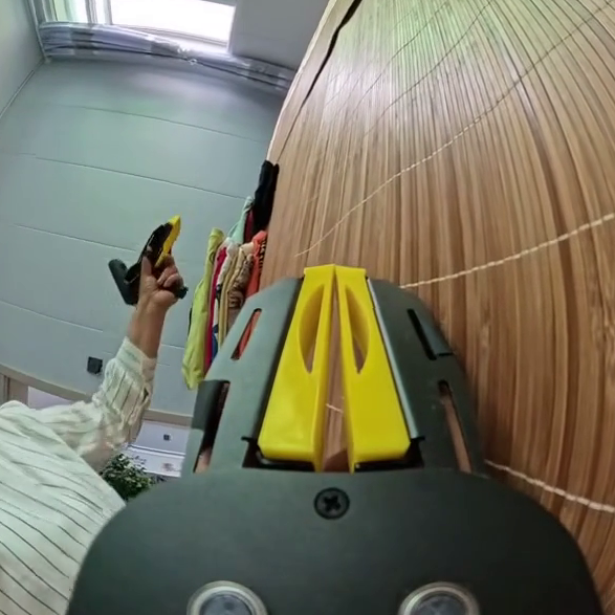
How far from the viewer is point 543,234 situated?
2.79 inches

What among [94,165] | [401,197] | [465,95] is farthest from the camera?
[94,165]

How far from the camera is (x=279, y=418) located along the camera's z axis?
2.71 inches

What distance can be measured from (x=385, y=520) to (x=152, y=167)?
8.538 ft

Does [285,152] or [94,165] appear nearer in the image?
[285,152]

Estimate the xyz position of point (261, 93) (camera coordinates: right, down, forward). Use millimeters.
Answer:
(-486, -1982, 2281)

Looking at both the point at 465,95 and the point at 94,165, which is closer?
the point at 465,95

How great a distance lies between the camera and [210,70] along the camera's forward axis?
2070 millimetres

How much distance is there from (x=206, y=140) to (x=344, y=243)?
248.8 centimetres

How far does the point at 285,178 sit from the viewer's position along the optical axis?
688 mm

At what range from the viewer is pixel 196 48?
1887 mm

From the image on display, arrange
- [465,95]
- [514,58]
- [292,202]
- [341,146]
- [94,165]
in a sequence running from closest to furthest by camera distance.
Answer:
1. [514,58]
2. [465,95]
3. [341,146]
4. [292,202]
5. [94,165]

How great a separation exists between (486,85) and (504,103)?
21 millimetres

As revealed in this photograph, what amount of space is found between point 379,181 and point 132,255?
2222 millimetres

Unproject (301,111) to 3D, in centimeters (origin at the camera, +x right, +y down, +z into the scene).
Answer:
(-2.9, -54.3, 70.2)

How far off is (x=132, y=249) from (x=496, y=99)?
7.658 ft

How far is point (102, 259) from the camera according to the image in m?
1.863

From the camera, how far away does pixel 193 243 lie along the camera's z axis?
208.7 centimetres

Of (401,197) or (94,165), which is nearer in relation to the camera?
(401,197)

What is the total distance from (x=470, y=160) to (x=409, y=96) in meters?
0.104

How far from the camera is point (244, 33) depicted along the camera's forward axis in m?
1.716

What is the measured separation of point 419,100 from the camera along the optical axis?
0.501 feet

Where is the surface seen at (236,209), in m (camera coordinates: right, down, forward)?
(-0.576, -0.766, 2.197)
